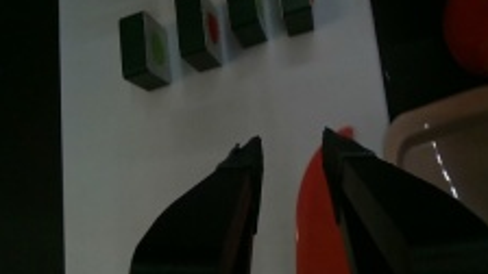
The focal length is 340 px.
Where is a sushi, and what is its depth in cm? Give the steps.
Location: (242, 3)
Endpoints: (229, 7), (257, 2)
Apparent span = √((257 - 229)² + (7 - 2)²) = 28 px
Actual span ≈ 2.0 cm
Depth = focal length · actual span / apparent span = 340 · 2.0 / 28 = 24.3 cm
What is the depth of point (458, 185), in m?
0.235
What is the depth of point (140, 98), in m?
0.281
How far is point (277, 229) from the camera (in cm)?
25.1
